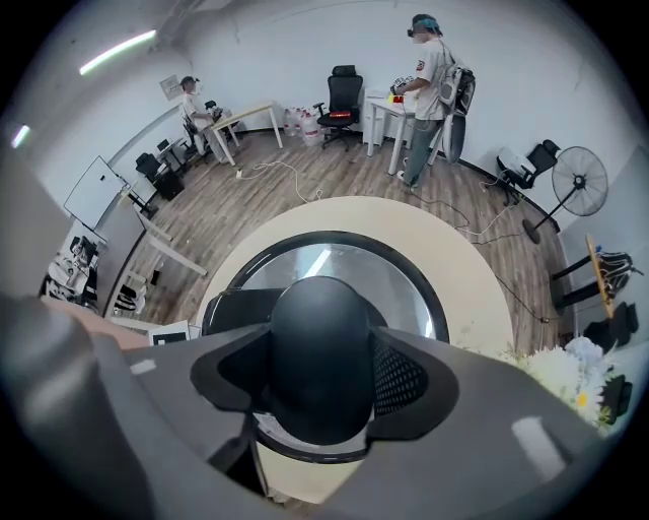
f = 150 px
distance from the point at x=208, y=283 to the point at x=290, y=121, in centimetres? 308
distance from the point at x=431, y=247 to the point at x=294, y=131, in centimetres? 333
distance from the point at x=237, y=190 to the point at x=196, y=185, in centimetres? 128
